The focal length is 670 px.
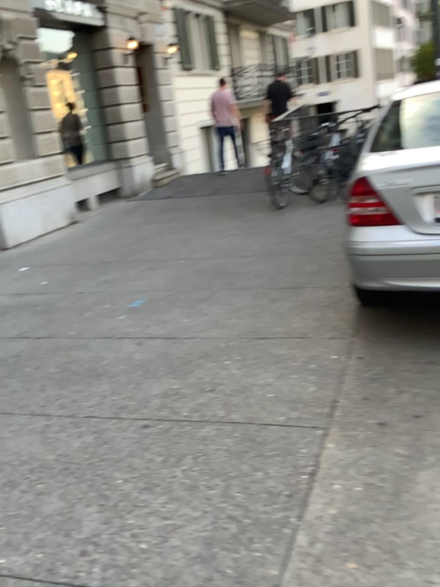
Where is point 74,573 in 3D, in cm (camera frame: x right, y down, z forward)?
(-48, 92, 222)

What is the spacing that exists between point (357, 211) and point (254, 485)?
5.82 ft

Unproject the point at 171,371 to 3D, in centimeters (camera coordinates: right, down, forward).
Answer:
(-27, 45, 383)

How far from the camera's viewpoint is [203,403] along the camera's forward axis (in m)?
3.37

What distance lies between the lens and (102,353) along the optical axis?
14.0 ft

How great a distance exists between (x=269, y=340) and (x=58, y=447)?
1.57m

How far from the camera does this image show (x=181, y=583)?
2.12 m

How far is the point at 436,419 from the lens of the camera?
2.98 meters

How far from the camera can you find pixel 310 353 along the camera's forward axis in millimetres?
3890

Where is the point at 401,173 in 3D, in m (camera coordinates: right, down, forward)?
(0.95, -0.63, 3.51)

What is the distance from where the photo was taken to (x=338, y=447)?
2.81m

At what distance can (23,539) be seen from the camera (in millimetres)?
2433

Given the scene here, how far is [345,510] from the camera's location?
239cm

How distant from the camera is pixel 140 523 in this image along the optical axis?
244 centimetres
